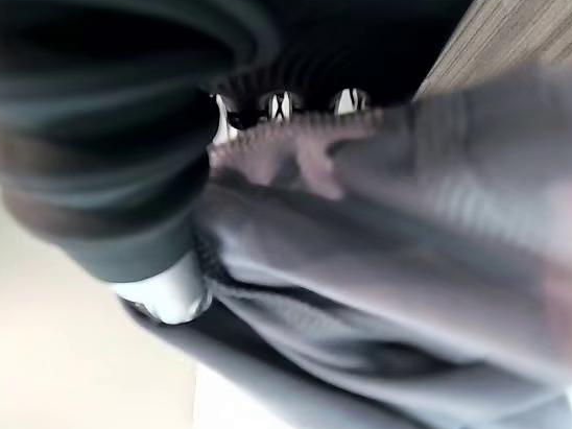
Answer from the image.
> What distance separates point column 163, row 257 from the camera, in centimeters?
7.7
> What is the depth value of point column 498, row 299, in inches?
3.2
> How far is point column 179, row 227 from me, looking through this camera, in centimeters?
7.5
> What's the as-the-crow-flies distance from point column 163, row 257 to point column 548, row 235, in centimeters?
9.4
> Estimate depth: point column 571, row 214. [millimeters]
85
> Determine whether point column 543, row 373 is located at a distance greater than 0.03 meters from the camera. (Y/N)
Y.
